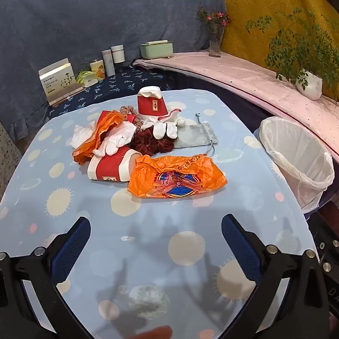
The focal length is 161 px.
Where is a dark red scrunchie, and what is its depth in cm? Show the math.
Position in the image: (151, 141)
Edge pixels: (134, 134), (167, 151)
Apparent size = √((167 − 134)² + (151 − 134)²) = 37 px
True size ≈ 7.2 cm
Distance from the camera = focal length × true size / apparent size = 161 × 7.2 / 37 = 31.3 cm
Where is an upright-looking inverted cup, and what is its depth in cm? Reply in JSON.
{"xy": [151, 104], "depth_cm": 36.9}
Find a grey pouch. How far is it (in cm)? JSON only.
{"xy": [196, 136], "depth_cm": 33.1}
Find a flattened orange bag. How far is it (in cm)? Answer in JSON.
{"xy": [177, 177], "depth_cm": 26.1}
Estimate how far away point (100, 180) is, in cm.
28.4
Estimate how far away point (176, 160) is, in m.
0.274
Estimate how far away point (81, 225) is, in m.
0.090
